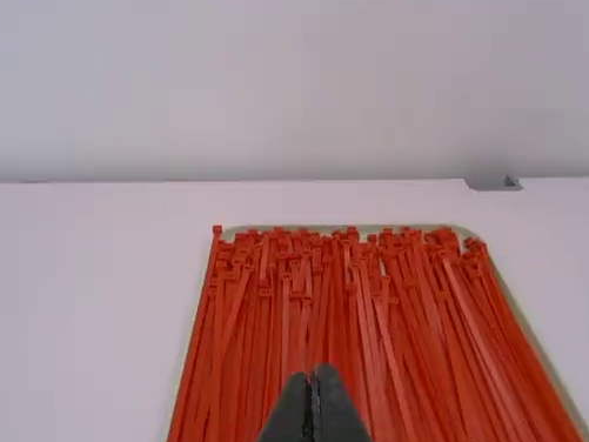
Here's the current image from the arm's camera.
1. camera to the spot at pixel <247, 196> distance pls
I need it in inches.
About 21.2 inches.
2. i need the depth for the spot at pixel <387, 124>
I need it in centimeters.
About 56.2 centimeters.
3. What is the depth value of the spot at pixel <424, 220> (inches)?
About 19.5 inches.
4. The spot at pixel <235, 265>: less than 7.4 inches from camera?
No.
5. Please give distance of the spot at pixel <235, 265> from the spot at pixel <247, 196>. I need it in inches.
About 5.5 inches.
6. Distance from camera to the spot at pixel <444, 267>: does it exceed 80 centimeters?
No.
